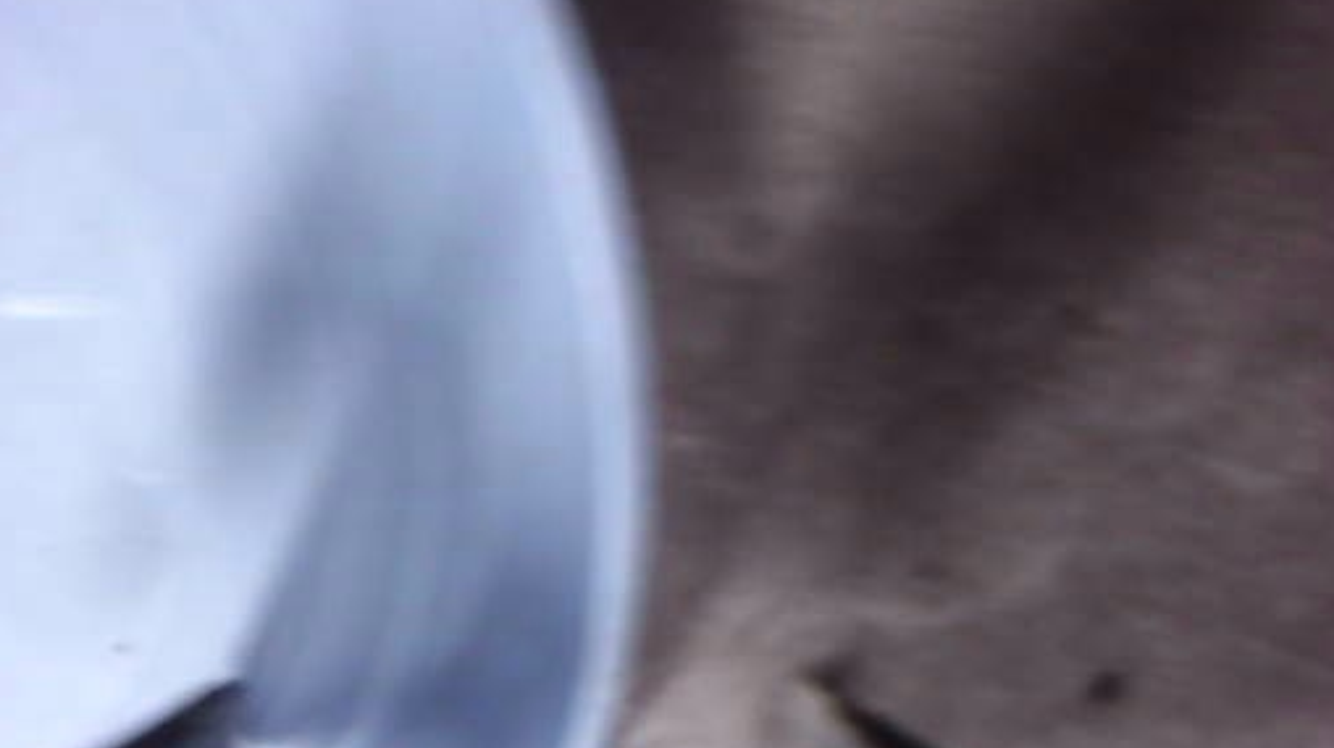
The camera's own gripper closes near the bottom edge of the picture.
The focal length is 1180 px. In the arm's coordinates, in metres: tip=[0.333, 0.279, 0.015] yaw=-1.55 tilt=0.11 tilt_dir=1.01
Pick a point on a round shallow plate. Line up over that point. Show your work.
Round shallow plate: pixel (161, 337)
Where the gripper would land: (539, 712)
Gap right in the image ≈ -0.040 m
Gap up in the image ≈ 0.042 m
Image right, in the arm's axes = (cos(yaw), sin(yaw)) = (cos(-1.55), sin(-1.55)) = (0.021, -1.000)
Image up, in the arm's axes = (-sin(yaw), cos(yaw)) = (1.000, 0.021)
Move = gap right × image right + gap up × image up = -0.040 × (0.021, -1.000) + 0.042 × (1.000, 0.021) = (0.041, 0.041) m
Goal = tip + move = (0.333, 0.279) + (0.041, 0.041) = (0.374, 0.320) m
Distance to move = √(0.041² + 0.041²) = 0.058 m
Lined up to begin with (within 0.02 m)? 0.058 ≥ 0.02, so no
